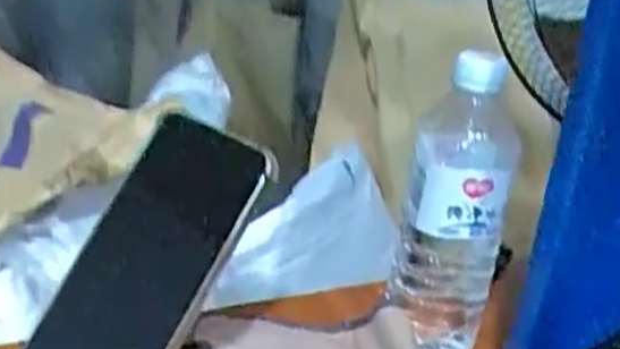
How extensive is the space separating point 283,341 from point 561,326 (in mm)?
182

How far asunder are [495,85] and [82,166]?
0.417 m

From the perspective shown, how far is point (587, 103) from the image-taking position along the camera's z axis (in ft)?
1.470

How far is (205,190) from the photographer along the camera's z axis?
47.4 centimetres

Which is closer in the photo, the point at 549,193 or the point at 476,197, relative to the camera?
the point at 549,193

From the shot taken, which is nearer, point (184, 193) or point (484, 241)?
point (184, 193)

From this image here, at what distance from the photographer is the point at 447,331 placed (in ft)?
1.923

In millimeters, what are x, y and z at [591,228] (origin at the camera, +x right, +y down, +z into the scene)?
(161, 31, 487)

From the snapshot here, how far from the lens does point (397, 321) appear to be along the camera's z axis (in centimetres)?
57.4

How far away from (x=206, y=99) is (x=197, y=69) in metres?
0.137

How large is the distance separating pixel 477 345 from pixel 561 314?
108 mm

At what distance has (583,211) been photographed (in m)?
0.480

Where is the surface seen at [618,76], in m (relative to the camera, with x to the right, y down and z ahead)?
(0.163, -0.052, 0.451)

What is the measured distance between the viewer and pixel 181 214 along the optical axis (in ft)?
1.606

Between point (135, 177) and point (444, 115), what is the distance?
0.735ft

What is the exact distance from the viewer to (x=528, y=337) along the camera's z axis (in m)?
0.502

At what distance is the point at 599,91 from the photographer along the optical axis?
445mm

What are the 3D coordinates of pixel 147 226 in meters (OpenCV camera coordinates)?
(-0.094, 0.030, 0.500)

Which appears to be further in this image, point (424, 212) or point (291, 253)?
point (291, 253)

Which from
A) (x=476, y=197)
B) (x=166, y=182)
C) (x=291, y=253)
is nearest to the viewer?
(x=166, y=182)

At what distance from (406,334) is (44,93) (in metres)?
0.623

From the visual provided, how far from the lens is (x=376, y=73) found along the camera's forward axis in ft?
3.842

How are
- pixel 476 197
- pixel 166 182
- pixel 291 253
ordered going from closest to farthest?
1. pixel 166 182
2. pixel 476 197
3. pixel 291 253
